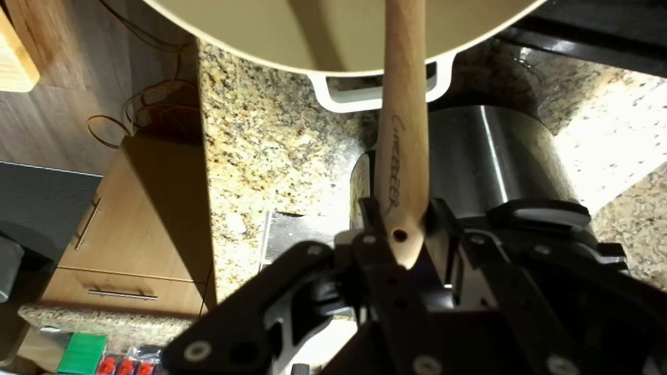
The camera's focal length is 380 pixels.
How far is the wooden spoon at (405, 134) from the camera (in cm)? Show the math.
Actual size ~ 2.1 cm
Opposite edges: (378, 134), (427, 134)
Size in the image = 427 - 378 = 49 px
Depth = focal length * actual size / size in the image = 380 * 2.1 / 49 = 16.3 cm
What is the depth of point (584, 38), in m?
0.313
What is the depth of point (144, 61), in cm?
143.1
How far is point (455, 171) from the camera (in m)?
0.367
